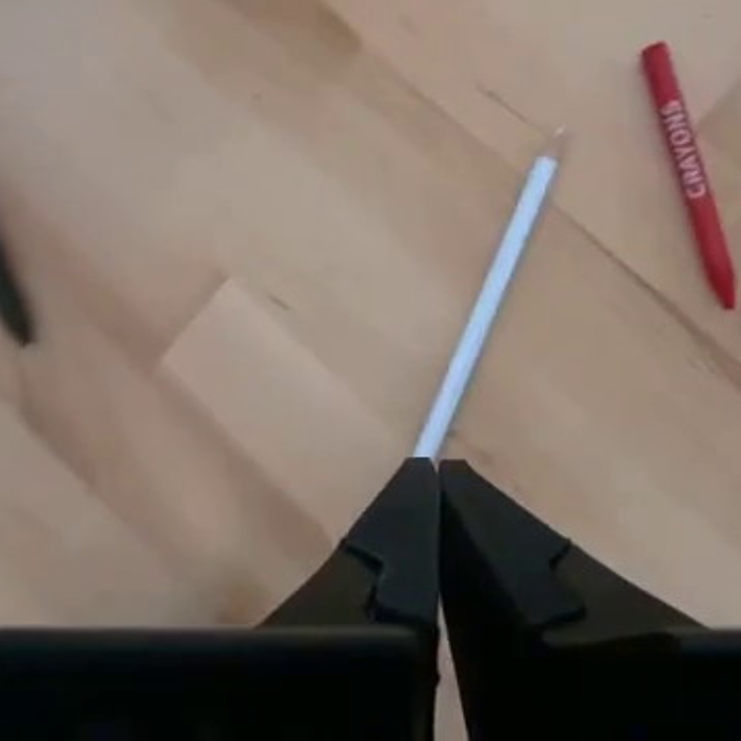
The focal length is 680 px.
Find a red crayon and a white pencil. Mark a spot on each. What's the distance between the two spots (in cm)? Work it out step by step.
Red crayon: at (658, 63), depth ≈ 21.6 cm
White pencil: at (518, 230), depth ≈ 22.3 cm
Difference in the image plane ≈ 6.8 cm
Depth difference = 22.3 − 21.6 = 0.7 cm
Total distance = √(difference in the image plane² + depth difference²) = √(6.8² + 0.7²) = 6.8 cm
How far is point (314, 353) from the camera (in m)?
0.236
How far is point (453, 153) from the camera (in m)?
0.230
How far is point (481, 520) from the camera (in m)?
0.082
